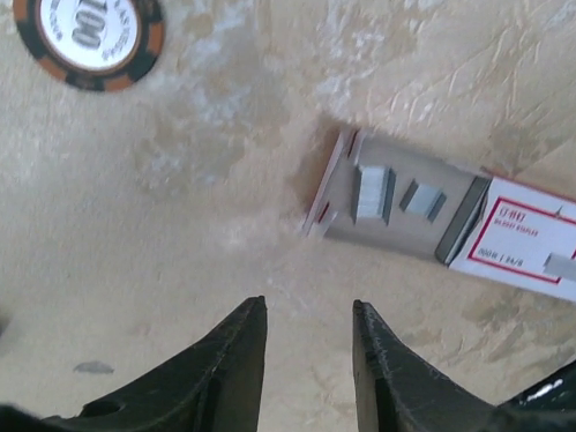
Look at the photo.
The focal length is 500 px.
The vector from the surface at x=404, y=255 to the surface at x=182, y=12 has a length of 12 centimeters.
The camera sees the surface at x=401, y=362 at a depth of 9 centimeters.
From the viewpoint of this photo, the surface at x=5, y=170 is 17 centimeters away.
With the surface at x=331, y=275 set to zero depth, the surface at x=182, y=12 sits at -4 centimeters.
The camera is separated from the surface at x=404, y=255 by 19 centimeters.
